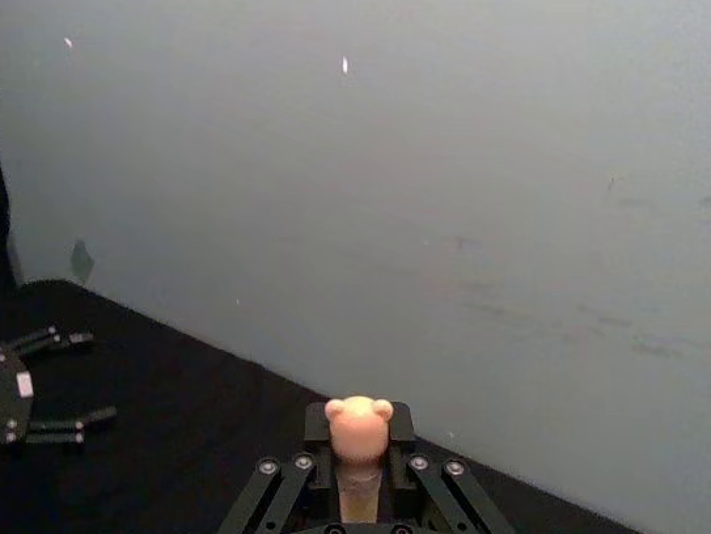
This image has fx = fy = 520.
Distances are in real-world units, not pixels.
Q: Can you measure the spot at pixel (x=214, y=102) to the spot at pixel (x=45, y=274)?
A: Roughly 53.5 cm.
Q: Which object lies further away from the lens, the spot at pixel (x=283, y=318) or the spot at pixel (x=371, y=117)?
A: the spot at pixel (x=283, y=318)
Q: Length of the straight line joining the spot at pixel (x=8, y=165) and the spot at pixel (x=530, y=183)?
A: Around 84.0 cm, point to point.
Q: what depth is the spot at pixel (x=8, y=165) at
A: Roughly 83.1 cm.
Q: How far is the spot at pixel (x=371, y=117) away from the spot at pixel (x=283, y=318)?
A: About 26.0 cm, straight-line.
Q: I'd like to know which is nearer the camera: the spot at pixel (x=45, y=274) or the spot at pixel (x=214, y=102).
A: I'd say the spot at pixel (x=214, y=102).
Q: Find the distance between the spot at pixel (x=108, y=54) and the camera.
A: 62.6 cm.
